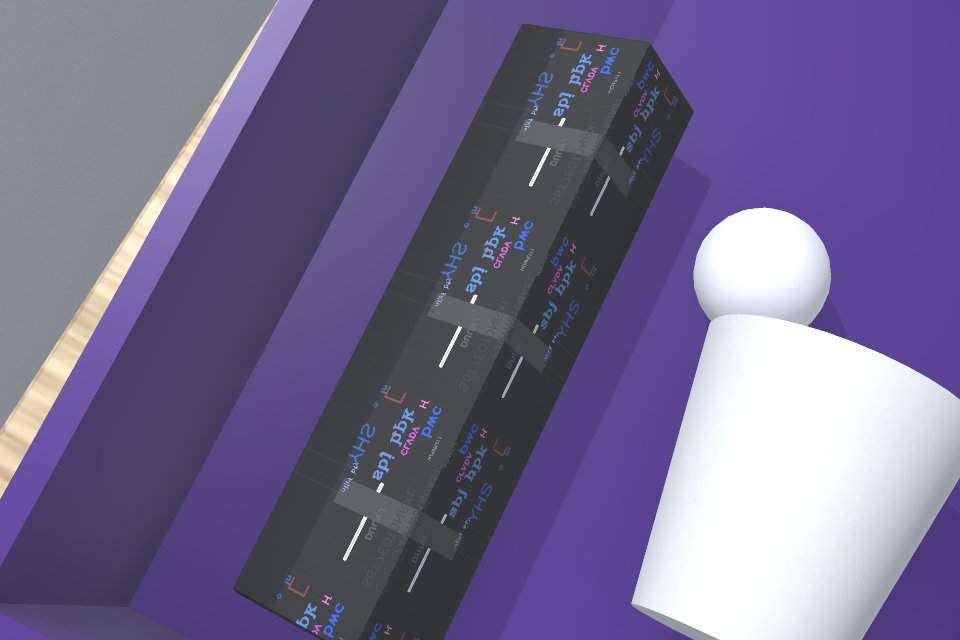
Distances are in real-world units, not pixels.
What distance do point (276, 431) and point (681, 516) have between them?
13.0cm

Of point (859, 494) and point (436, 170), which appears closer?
point (859, 494)

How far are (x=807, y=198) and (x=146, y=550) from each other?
22.9 centimetres

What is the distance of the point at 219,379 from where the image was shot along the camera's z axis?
373mm

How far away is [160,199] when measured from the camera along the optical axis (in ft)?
1.379

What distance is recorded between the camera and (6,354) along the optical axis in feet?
3.299

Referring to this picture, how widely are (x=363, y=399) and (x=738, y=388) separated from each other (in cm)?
10.2

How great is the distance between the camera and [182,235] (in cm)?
29.3

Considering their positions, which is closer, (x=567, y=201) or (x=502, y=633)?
(x=567, y=201)

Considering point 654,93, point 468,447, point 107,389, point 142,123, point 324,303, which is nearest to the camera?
point 107,389

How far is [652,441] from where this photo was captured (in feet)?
1.311

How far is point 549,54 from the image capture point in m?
0.386

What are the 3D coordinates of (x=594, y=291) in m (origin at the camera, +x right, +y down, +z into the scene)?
(0.033, -0.008, 0.380)

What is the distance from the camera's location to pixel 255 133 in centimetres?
30.8

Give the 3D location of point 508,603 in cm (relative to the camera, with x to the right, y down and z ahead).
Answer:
(0.8, 8.4, 38.9)

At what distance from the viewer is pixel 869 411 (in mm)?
324

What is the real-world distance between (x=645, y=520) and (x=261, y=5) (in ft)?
2.724
